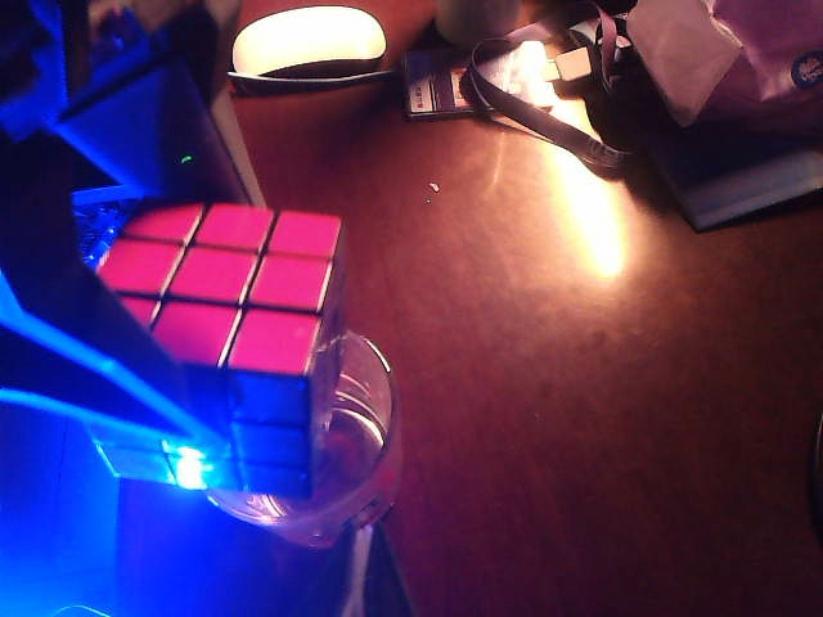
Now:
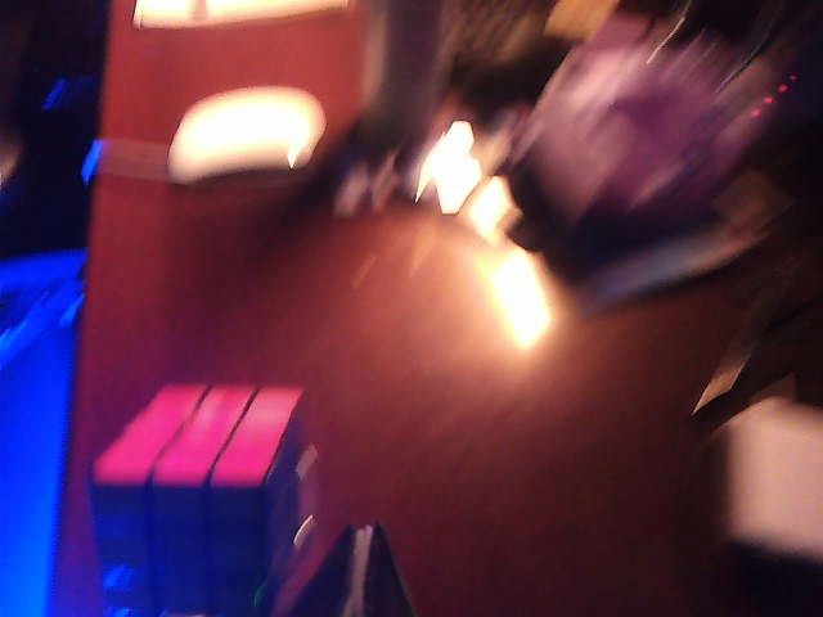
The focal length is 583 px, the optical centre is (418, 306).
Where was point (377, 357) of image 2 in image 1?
[449, 282]
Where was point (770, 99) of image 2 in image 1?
out of view
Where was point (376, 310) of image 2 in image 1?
[448, 231]
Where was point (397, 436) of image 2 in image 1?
[471, 366]
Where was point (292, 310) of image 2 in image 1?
[358, 230]
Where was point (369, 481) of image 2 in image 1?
[440, 412]
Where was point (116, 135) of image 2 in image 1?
hidden
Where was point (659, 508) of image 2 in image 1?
[769, 455]
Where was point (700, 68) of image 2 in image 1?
out of view
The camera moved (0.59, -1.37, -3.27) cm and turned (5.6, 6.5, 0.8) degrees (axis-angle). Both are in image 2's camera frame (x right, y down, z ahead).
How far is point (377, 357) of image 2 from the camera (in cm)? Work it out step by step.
In image 1: (449, 282)
Lens distortion: small
With the camera's turn undone = (449, 282) rotated by (-5.6, -6.5, -0.8) degrees = (383, 339)
Disparity in y = 339 - 357 = -18 px
Pixels from centre = 339 - 306 = 33 px
Depth = (focal length * move down - pixels from centre * move ahead) / disparity = (583 * (-1.37) - 33 * (-3.27)) / (-18) = (-798.71 - (-107.91)) / (-18) = -690.8 / (-18) = 38.4 cm
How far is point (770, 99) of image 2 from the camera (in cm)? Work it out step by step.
In image 1: out of view, so can't triangulate
Depth: about 51.4 cm
